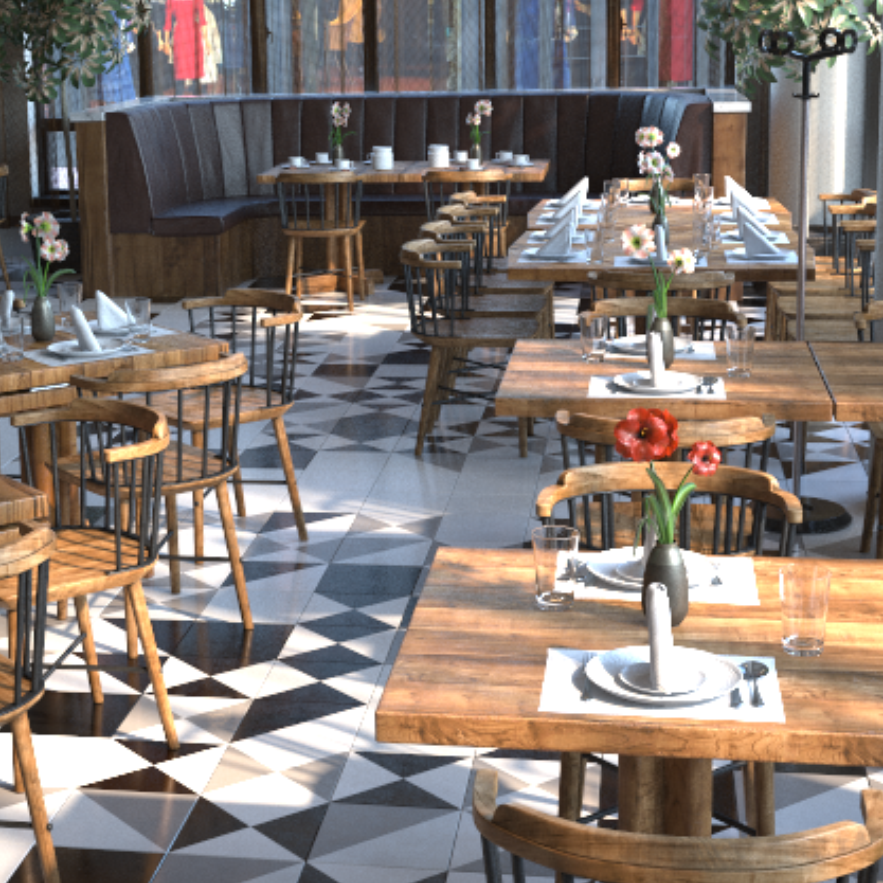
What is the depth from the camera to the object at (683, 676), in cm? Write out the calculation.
Opposite edges: (543, 676), (777, 683)
Actual size parallel to the image plane ≈ 35.3 cm
Apparent size = √((777 - 543)² + (683 - 676)²) = 234 px
Focal length ≈ 1880 px
Distance from the camera = focal length × actual size / apparent size = 1880 × 35.3 / 234 = 283.6 cm
